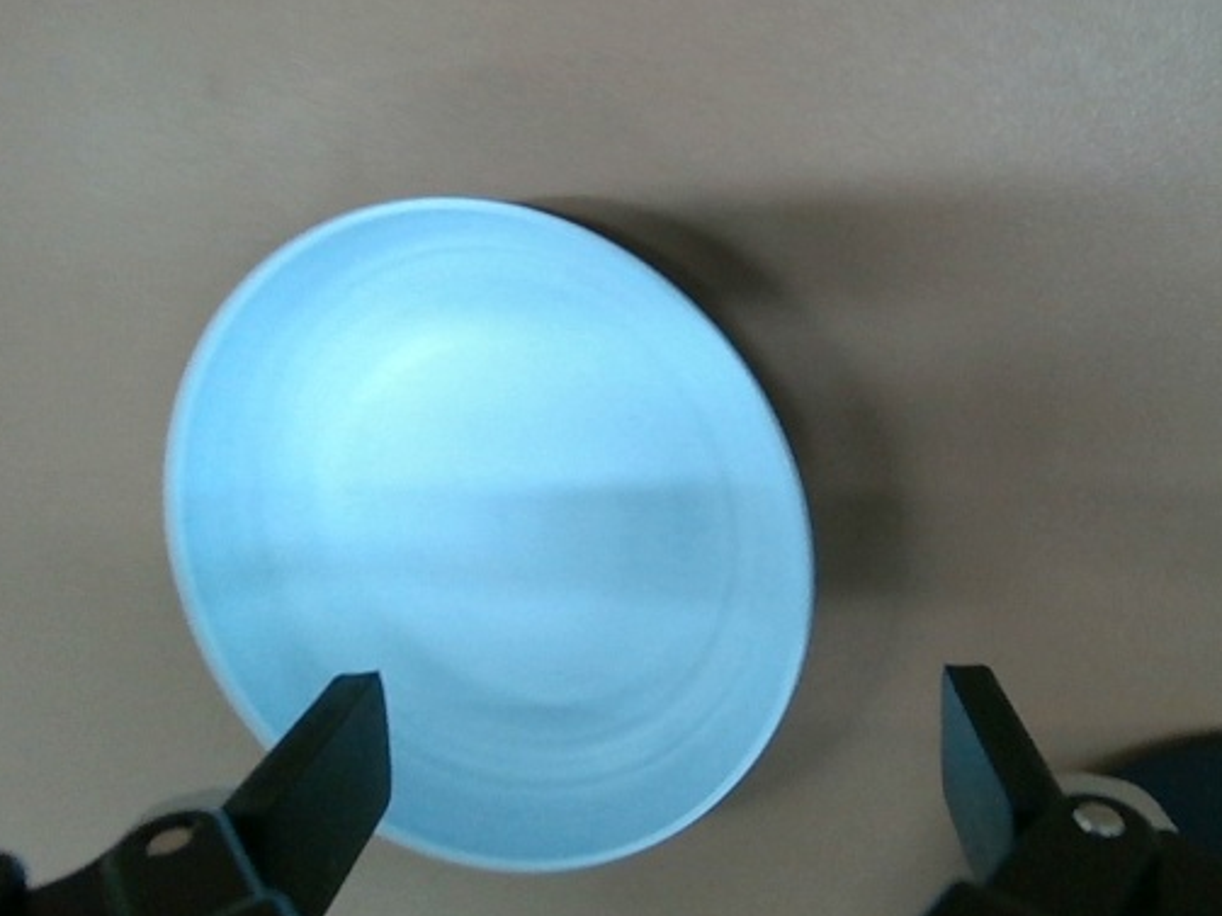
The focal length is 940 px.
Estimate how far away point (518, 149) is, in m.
0.272
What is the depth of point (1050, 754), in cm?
26.8
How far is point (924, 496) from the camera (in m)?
0.263
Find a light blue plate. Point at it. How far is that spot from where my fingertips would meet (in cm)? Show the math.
Where the fingertips would meet: at (665, 686), depth ≈ 16.4 cm
Light blue plate: at (474, 467), depth ≈ 29.2 cm
Forward = object depth - fingertip depth = 29.2 - 16.4 = 12.8 cm
Right of the fingertips ≈ -6.8 cm
Down from the fingertips ≈ -2.1 cm
Distance = √(forward² + right² + down²) = √(12.8² + (-6.8)² + (-2.1)²) = 14.6 cm
